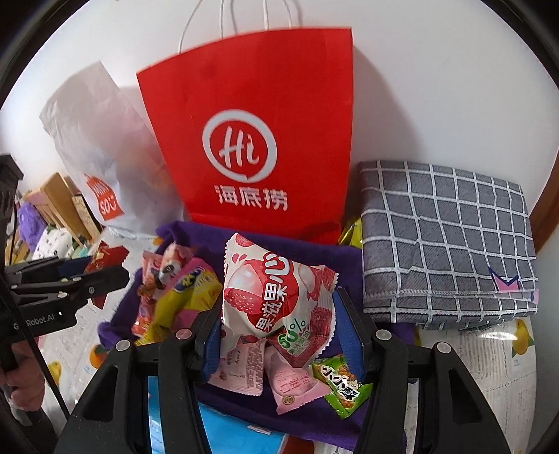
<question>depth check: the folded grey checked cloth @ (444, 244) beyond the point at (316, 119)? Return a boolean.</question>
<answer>true</answer>
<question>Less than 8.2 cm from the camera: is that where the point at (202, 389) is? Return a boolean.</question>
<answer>false</answer>
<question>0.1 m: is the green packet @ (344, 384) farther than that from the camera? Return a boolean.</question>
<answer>true</answer>
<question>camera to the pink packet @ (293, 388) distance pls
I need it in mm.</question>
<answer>162 mm</answer>
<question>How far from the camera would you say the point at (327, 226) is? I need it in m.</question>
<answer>0.258 m</answer>
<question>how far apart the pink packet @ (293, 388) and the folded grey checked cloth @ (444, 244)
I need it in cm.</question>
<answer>23.5 cm</answer>
